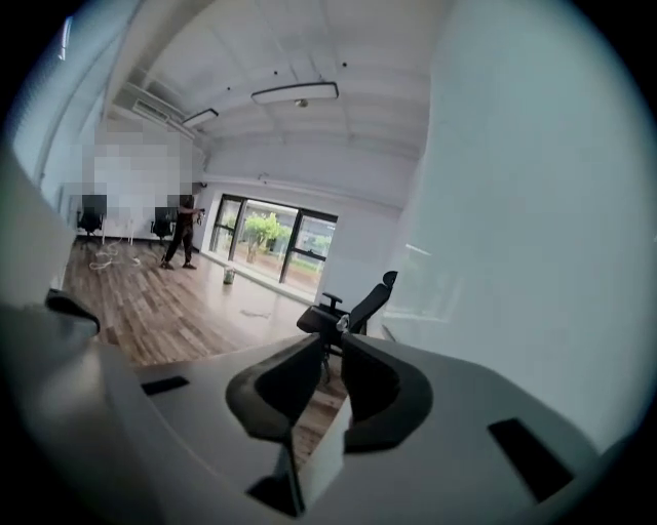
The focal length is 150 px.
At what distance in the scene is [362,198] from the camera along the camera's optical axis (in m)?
2.379

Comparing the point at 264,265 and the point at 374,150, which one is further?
the point at 264,265

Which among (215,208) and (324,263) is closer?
(324,263)

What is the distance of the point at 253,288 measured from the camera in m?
2.888

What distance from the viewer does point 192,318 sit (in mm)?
1435

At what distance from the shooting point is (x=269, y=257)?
359.8 centimetres

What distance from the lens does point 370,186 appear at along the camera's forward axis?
2.545 meters

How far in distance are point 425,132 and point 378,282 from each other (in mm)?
2647

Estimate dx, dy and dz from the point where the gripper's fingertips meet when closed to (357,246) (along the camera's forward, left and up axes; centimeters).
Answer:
(263.8, -53.9, 27.5)

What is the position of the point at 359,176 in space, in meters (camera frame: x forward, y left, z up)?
(2.588, -0.574, 1.488)

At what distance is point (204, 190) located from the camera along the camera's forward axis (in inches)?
148.98

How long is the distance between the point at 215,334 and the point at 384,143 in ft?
12.837

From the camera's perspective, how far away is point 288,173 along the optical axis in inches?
115.56

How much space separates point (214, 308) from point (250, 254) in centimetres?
211.1

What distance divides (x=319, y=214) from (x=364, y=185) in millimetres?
1097

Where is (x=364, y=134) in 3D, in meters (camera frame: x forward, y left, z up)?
(2.379, -0.681, 2.299)

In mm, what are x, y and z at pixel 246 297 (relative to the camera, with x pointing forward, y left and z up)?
(2449, 1395, -672)

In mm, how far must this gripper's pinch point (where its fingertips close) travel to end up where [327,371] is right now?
1559

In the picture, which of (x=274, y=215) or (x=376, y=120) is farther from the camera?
(x=274, y=215)

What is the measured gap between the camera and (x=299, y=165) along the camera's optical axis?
2.879 metres

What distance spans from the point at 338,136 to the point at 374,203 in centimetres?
163.4

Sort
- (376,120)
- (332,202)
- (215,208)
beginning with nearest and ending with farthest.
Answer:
1. (376,120)
2. (332,202)
3. (215,208)

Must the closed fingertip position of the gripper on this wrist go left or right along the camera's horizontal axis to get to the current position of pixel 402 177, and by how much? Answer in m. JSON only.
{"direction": "right", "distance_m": 1.324}

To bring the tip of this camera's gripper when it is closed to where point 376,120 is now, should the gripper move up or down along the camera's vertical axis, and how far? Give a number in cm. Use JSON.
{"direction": "up", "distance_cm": 231.9}

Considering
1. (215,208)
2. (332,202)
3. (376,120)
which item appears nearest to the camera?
(376,120)

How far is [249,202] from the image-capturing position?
12.251ft

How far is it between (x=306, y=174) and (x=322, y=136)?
90.2 centimetres
